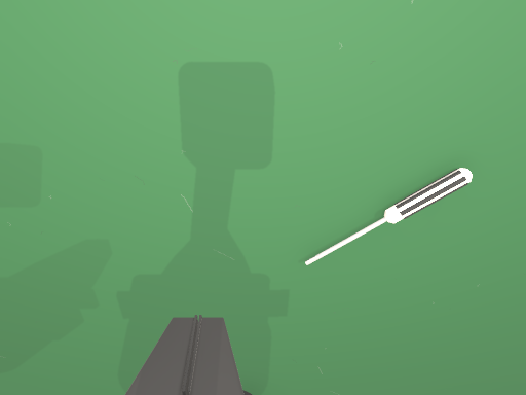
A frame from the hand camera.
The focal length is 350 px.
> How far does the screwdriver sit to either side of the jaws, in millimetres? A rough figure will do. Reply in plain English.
For the fingers to line up with the screwdriver, the hand should shift 122 mm right.
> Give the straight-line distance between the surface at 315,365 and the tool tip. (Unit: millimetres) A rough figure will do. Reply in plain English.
The distance from the fingertips to the surface at 315,365 is 291 mm.
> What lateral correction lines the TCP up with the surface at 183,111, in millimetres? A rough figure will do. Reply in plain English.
The left-right offset of the surface at 183,111 with respect to the end effector is 24 mm left.
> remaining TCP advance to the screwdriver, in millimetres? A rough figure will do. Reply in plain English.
The forward offset of the screwdriver from the gripper's fingertips along the tool axis is 123 mm.
